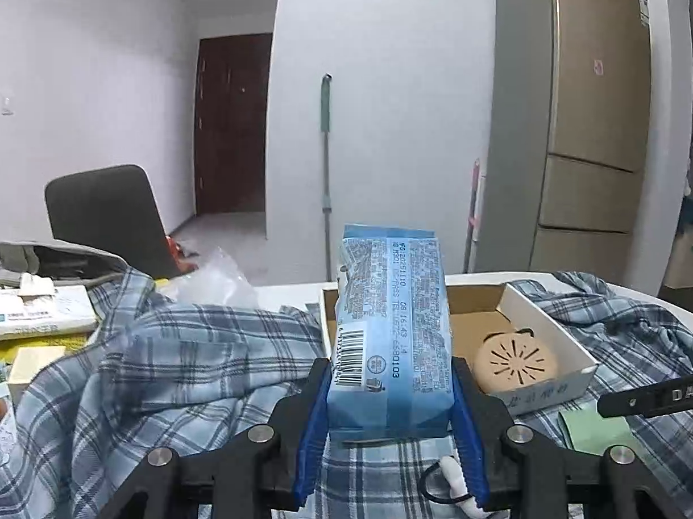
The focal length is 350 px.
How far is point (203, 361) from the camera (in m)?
0.26
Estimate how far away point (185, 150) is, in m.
3.18
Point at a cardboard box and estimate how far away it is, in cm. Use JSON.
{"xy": [480, 310], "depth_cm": 43.9}
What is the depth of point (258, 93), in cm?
331.3
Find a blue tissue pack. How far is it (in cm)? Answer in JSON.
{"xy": [391, 386], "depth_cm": 10.5}
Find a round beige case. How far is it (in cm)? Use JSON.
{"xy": [511, 361], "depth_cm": 30.7}
